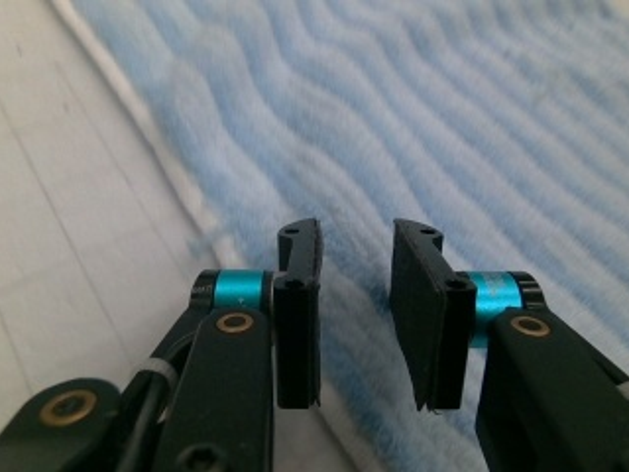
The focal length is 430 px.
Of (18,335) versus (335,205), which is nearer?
(18,335)

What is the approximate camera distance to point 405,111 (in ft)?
0.525

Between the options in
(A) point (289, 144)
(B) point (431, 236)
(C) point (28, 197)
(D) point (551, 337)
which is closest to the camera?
(D) point (551, 337)

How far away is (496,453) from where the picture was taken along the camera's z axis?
0.221 ft

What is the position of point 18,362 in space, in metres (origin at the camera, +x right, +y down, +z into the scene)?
(-0.064, 0.028, 0.091)

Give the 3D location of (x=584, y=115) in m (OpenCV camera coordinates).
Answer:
(0.116, -0.052, 0.182)

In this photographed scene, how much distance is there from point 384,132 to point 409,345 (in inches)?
3.43

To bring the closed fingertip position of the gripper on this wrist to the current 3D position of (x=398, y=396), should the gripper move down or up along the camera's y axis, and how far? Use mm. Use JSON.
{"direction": "down", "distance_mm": 33}

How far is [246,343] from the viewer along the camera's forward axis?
0.065 meters

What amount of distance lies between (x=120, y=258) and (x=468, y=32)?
183 mm

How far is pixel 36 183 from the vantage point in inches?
4.54

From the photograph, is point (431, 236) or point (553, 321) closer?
point (553, 321)

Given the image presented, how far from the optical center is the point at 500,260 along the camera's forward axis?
130 millimetres

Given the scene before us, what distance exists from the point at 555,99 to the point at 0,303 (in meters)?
0.211

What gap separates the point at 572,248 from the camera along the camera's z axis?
138mm

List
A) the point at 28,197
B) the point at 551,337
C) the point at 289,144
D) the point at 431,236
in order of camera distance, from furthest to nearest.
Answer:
1. the point at 289,144
2. the point at 28,197
3. the point at 431,236
4. the point at 551,337

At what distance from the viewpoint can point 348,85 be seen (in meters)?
0.161

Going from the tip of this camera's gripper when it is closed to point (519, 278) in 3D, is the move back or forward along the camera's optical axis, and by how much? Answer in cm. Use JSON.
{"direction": "back", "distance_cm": 3.1}

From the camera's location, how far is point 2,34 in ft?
0.468

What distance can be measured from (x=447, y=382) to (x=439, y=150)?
0.323 feet

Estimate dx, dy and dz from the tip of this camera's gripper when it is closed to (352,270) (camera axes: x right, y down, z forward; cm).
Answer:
(0.0, 0.3, 0.2)

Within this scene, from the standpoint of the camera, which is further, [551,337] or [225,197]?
[225,197]

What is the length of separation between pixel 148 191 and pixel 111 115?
1.30 inches

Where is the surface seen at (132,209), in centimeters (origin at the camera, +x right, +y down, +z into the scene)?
(-5.0, -0.7, 11.7)

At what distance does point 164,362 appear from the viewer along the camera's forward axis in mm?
68

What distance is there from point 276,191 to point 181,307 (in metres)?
0.044

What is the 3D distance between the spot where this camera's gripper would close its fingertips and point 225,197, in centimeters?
4.2
